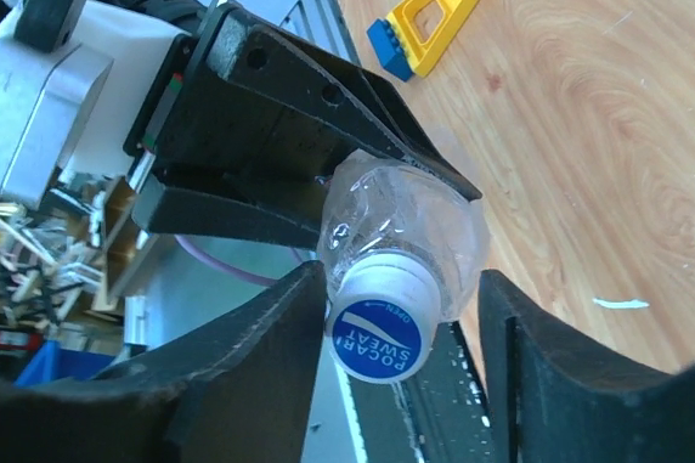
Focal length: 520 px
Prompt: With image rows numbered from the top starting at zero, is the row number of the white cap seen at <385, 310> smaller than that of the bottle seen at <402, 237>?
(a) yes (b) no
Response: (b) no

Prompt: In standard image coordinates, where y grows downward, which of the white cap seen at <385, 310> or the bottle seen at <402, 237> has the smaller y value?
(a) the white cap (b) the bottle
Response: (b) the bottle

